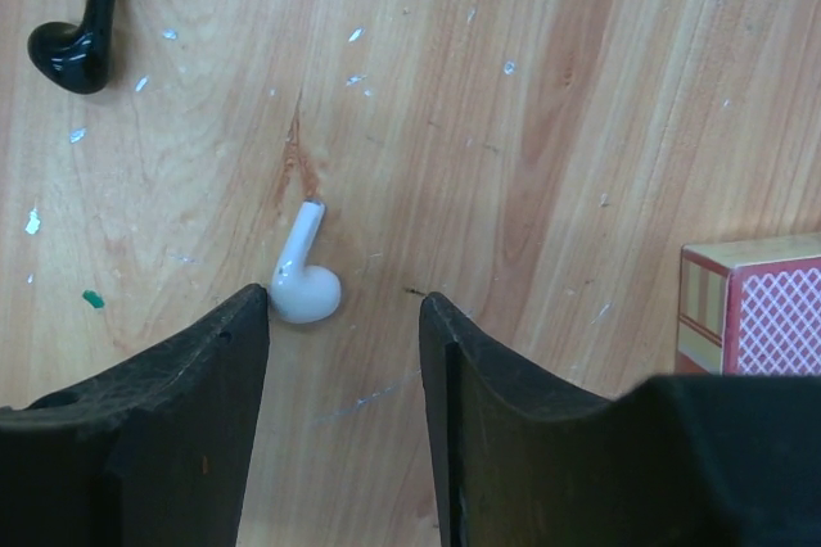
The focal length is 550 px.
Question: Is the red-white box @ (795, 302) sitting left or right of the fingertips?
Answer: right

